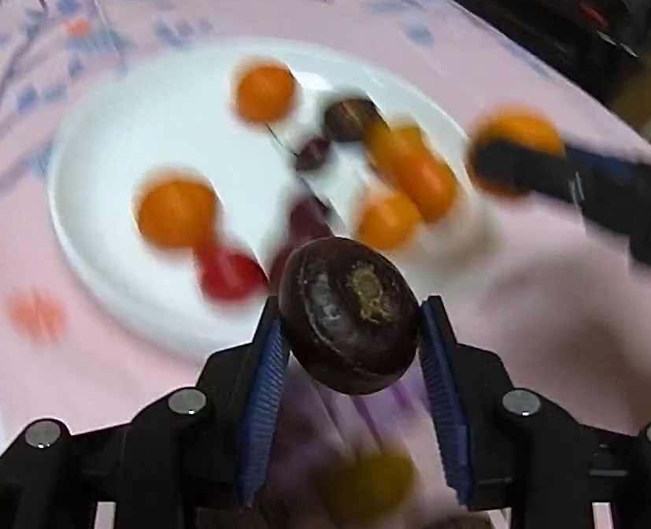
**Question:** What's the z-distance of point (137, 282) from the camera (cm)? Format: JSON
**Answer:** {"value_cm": 22.1}

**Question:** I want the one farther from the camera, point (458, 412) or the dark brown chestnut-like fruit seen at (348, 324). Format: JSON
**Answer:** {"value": "dark brown chestnut-like fruit seen at (348, 324)"}

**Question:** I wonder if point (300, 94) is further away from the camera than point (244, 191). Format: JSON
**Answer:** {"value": true}

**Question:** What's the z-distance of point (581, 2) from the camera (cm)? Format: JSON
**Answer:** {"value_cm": 91.0}

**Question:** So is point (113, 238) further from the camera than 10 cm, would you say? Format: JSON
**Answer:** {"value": true}

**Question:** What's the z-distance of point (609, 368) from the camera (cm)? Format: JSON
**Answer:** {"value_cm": 24.2}

